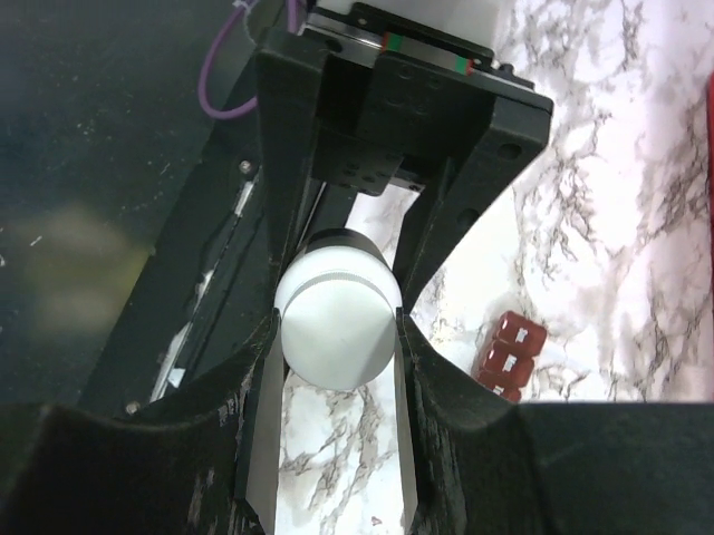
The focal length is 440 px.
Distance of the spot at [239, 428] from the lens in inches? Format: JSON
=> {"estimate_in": 3.1}
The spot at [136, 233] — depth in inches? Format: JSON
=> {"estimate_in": 16.1}
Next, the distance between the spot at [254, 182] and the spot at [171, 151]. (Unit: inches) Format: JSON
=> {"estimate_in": 3.6}
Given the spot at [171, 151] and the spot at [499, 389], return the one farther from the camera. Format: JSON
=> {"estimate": "spot at [171, 151]"}
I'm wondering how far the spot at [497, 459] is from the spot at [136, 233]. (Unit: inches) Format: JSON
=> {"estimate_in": 16.9}
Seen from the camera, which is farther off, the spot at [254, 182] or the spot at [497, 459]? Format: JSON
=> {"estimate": "spot at [254, 182]"}
